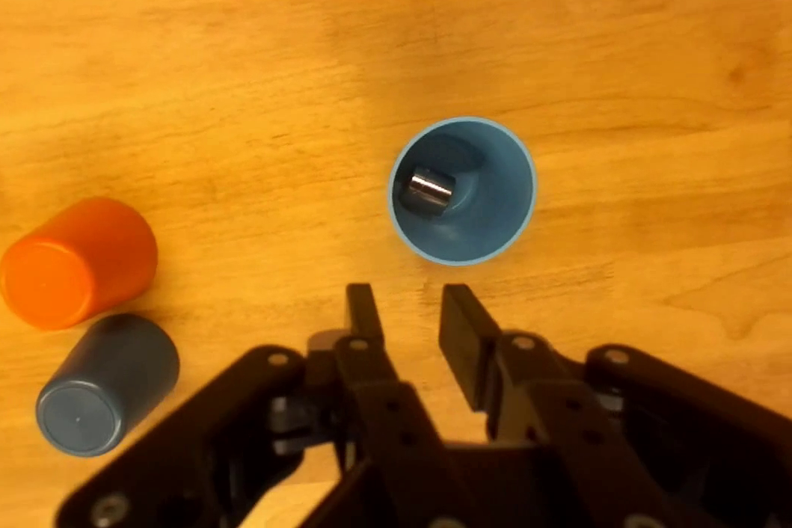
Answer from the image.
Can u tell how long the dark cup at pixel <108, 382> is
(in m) 0.105 m
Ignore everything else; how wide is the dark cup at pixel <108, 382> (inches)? 2.4 in
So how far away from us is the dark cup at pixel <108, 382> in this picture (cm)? 32.4 cm
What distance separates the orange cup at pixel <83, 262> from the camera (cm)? 30.8 cm
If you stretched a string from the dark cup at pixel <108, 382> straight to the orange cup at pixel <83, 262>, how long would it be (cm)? 7.3 cm
